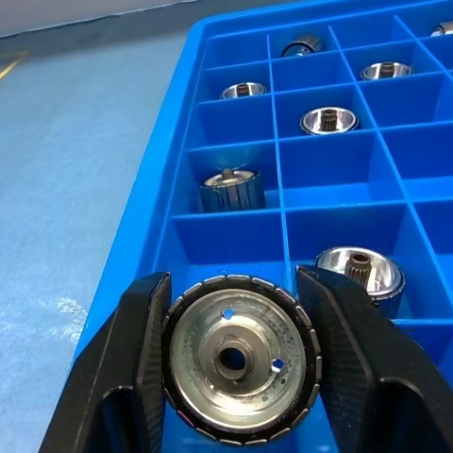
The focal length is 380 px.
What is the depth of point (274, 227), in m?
0.168
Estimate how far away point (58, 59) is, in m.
0.516
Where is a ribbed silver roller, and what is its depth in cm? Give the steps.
Location: (233, 189)
Edges: (200, 192), (262, 187)
Span in pixels = √((262 − 200)² + (192 − 187)²) = 62 px
Actual span ≈ 3.3 cm
Distance from the camera = focal length × actual span / span in pixels = 380 × 3.3 / 62 = 20.2 cm
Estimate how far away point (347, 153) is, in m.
0.199
